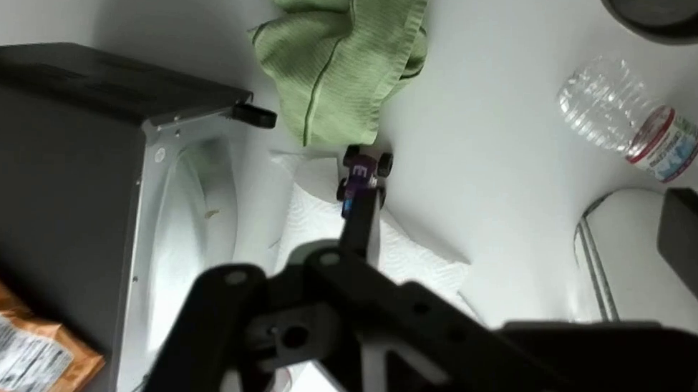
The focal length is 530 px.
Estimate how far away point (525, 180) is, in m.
0.576
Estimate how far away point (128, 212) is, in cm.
43.0
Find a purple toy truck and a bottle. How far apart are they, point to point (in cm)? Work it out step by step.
Purple toy truck: at (367, 169), depth: about 56.4 cm
Bottle: at (625, 121), depth: about 54.1 cm
Gap in the image plane: about 27.2 cm
Depth gap = 56.4 - 54.1 = 2.3 cm
Straight-line distance = sqrt(gap in the image plane^2 + depth gap^2) = sqrt(27.2^2 + 2.3^2) = 27.3 cm
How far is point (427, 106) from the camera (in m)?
0.576
